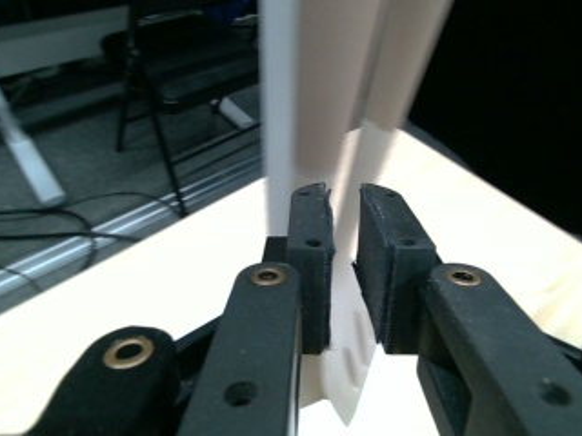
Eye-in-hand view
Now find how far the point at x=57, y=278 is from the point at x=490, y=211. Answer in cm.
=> 112.8 centimeters
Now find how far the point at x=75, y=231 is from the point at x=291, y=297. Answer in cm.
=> 135.3 centimeters
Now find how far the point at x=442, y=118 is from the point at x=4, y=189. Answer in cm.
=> 149.5 centimeters
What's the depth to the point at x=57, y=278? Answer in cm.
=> 114.1 centimeters.
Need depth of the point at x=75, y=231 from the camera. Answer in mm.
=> The depth is 1250 millimeters.
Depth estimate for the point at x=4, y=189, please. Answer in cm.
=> Roughly 135.1 centimeters from the viewpoint.
